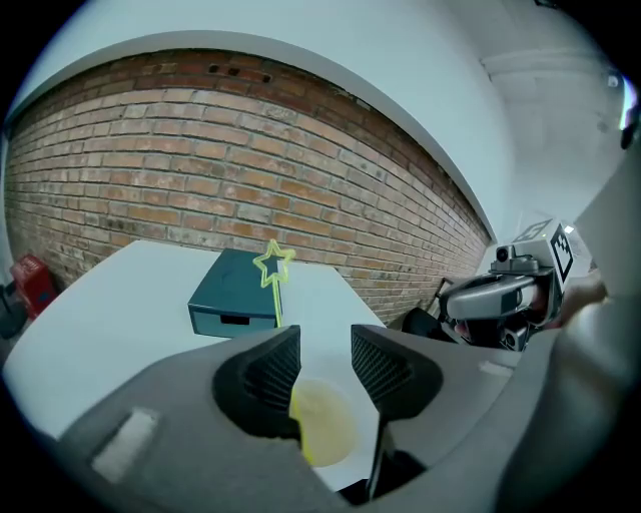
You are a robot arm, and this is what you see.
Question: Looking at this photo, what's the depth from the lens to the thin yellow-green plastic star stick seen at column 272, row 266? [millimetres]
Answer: 373 millimetres.

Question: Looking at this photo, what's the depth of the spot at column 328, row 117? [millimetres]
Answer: 427 millimetres.

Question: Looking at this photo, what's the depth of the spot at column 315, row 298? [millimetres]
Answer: 415 millimetres.

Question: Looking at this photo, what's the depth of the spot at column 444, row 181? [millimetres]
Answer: 743 millimetres.

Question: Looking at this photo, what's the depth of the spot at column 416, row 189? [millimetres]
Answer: 684 millimetres.

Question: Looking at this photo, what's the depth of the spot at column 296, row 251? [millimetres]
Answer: 587 millimetres.

